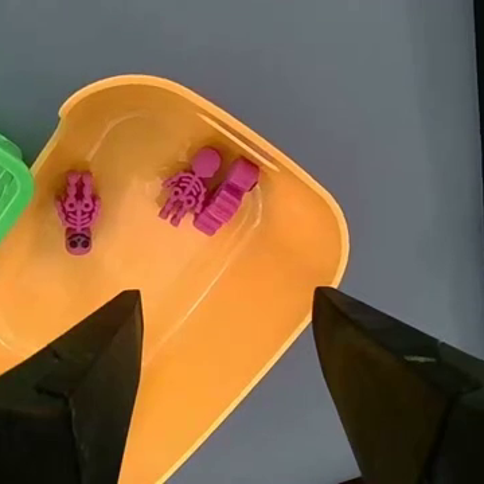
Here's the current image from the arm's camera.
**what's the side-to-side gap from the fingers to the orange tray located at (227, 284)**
right 0.3 inches

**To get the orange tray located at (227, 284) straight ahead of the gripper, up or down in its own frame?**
down

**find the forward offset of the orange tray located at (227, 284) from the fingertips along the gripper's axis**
about 3.2 inches

